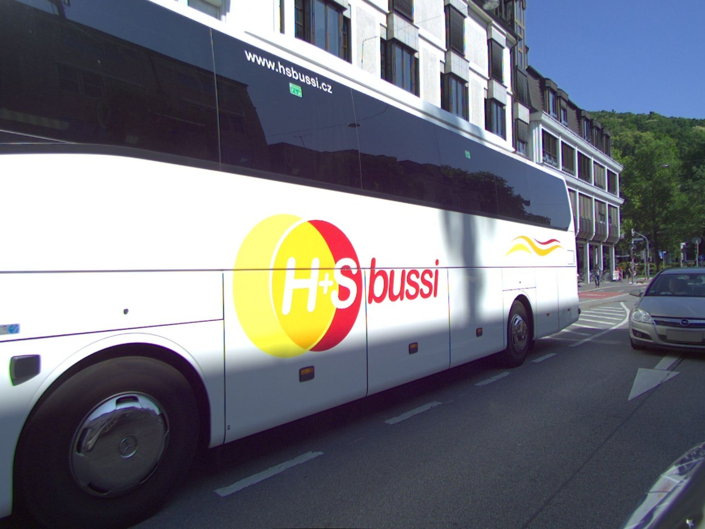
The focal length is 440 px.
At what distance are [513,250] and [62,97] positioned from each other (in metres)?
6.21

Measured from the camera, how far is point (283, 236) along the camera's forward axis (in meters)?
3.52

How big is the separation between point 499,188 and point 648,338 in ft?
13.3

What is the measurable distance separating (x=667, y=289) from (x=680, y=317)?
2.26 m

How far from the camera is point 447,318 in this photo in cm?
536

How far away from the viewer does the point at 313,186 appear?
150 inches

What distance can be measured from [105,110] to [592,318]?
14901 mm

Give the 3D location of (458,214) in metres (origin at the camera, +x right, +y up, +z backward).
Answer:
(1.34, 0.62, -5.67)

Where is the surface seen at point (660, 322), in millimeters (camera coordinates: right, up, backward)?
(5140, -936, -7706)

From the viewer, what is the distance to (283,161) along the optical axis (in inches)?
141

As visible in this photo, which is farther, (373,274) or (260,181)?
(373,274)

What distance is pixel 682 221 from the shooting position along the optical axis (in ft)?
249

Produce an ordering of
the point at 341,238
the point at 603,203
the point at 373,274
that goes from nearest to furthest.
the point at 341,238, the point at 373,274, the point at 603,203

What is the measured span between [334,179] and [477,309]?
9.86 ft

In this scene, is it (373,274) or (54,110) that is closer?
(54,110)

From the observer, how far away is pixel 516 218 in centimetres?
701

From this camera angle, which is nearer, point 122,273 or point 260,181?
point 122,273

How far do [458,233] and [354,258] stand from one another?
201 centimetres

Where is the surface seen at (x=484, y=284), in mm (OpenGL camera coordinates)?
(1796, -261, -6145)

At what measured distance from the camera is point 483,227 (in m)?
6.21

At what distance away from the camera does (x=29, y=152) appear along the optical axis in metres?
2.22

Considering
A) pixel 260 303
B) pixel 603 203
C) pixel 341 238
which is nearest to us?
pixel 260 303

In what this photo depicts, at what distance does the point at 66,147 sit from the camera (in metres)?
2.32
